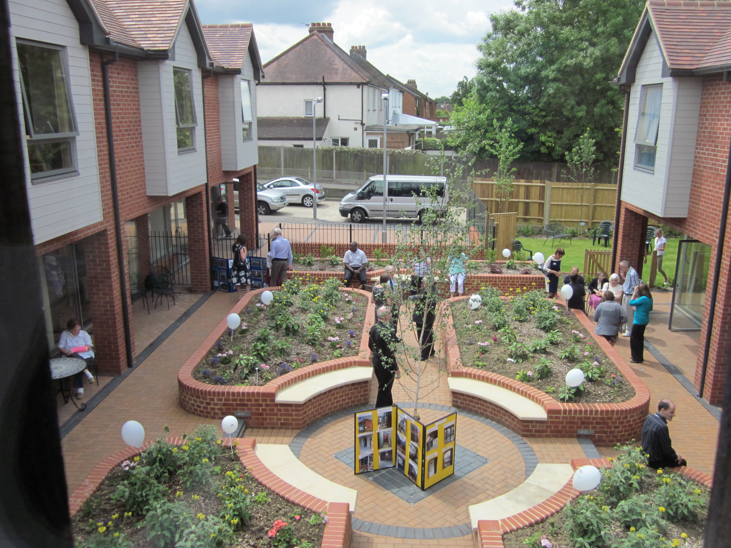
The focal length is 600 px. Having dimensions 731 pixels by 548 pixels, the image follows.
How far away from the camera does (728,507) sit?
1638 mm

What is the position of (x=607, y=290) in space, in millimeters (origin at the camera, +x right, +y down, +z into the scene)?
(4746, 319, 11775)

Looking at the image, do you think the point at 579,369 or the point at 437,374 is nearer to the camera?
the point at 579,369

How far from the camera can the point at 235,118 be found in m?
16.3

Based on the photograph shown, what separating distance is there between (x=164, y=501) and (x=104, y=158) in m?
6.44

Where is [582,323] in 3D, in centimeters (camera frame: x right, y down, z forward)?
(432, 97, 1194)

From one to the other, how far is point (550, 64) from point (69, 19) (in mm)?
24783

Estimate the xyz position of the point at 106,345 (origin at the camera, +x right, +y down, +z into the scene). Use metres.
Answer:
(-4.53, 1.24, 10.46)

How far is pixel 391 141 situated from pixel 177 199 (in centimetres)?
3334

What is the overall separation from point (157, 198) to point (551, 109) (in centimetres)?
2241

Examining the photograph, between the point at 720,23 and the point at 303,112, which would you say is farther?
the point at 303,112

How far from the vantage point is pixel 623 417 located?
844 centimetres

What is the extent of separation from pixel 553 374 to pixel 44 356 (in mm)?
8616

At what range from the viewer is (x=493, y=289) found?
13.3 m

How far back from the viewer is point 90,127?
31.1 feet

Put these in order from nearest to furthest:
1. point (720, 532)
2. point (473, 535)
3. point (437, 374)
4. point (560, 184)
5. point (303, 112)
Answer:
point (720, 532), point (473, 535), point (437, 374), point (560, 184), point (303, 112)

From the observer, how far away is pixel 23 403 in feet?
7.17

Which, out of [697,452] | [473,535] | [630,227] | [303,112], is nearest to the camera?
[473,535]

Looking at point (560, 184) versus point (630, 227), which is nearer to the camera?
point (630, 227)

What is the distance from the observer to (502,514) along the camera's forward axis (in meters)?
6.63

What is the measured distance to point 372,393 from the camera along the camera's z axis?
1018 cm

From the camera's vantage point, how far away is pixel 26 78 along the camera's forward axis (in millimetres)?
7893

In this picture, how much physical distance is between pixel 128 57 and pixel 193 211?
4756mm
